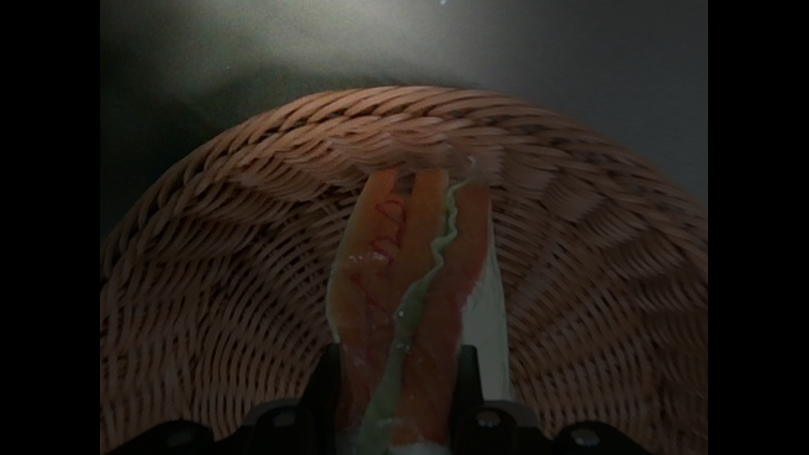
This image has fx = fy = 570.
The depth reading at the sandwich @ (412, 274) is 15.9 cm.
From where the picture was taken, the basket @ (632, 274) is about 23.4 cm away.
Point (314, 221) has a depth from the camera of 25.7 cm.
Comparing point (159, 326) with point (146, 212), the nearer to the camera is point (146, 212).
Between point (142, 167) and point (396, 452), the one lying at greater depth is point (142, 167).
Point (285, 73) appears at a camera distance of 25.6 cm.
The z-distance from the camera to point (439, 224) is 17.4 cm.
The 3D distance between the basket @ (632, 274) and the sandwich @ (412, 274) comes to 12.0 cm.
